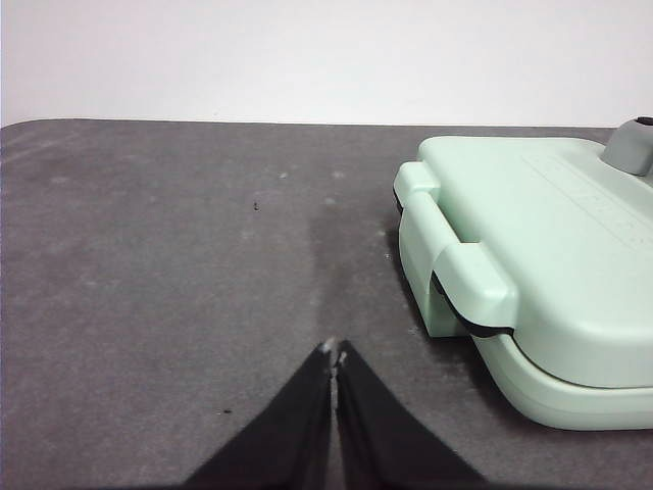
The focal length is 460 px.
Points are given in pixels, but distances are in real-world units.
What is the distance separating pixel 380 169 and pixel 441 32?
0.262 meters

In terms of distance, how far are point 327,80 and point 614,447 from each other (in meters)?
0.586

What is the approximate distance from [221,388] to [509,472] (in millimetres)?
157

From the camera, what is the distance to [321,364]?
0.342 feet

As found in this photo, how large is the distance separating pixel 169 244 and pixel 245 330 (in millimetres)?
130

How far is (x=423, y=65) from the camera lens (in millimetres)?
691

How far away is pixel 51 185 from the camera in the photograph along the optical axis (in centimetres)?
47.9

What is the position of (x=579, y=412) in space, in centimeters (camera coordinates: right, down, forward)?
(11.2, 7.7, 21.3)

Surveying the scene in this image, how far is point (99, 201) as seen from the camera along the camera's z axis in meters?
0.452

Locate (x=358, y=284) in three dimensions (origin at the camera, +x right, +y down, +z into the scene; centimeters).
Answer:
(1.9, 3.0, 35.8)

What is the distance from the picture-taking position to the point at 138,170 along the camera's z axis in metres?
0.520

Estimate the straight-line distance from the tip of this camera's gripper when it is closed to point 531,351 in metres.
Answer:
0.130

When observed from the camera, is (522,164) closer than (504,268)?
No

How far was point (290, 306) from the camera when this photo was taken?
0.330 meters

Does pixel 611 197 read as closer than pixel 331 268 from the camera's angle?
Yes

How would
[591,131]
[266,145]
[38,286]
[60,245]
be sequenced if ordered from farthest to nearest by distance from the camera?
[591,131] > [266,145] > [60,245] > [38,286]

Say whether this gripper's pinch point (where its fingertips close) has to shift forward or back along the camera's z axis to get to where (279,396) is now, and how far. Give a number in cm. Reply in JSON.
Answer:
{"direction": "back", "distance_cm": 3.3}

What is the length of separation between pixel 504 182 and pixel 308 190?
23.2 cm

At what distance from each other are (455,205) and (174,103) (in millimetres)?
519

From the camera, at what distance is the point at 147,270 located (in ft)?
1.176

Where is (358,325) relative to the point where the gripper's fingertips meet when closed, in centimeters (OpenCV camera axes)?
(1.6, 2.5, 19.3)

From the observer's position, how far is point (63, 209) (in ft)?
1.423

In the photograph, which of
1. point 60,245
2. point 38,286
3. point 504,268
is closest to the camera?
point 504,268

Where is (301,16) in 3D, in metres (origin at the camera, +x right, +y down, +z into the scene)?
(-0.045, -0.314, 0.638)

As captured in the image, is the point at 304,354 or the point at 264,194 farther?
the point at 264,194

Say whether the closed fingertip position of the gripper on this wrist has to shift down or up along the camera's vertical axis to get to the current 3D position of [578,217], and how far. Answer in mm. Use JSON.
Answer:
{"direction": "up", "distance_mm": 46}

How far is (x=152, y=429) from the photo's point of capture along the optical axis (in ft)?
0.787
